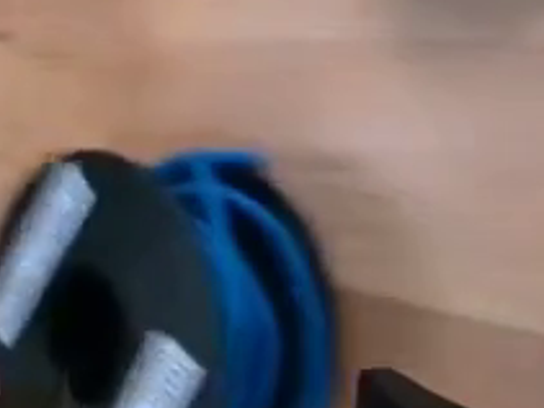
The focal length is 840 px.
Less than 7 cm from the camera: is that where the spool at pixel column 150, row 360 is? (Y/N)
N

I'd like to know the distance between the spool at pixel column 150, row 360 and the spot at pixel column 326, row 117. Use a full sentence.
Measured in 3D, the distance from the spool at pixel column 150, row 360 to the spot at pixel column 326, row 117 is 5.6 cm.

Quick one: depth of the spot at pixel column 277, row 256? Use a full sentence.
The spot at pixel column 277, row 256 sits 15.5 cm from the camera.

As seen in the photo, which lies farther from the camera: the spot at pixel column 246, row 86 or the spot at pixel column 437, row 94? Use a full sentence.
Seen from the camera, of the spot at pixel column 246, row 86 and the spot at pixel column 437, row 94 the further one is the spot at pixel column 246, row 86.

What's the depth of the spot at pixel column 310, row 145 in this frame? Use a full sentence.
The distance between the lens and the spot at pixel column 310, row 145 is 16.2 cm.

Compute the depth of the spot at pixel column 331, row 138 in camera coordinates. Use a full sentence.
The camera sees the spot at pixel column 331, row 138 at a depth of 15.9 cm.

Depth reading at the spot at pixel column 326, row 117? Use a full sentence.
In this image, the depth of the spot at pixel column 326, row 117 is roughly 15.9 cm.

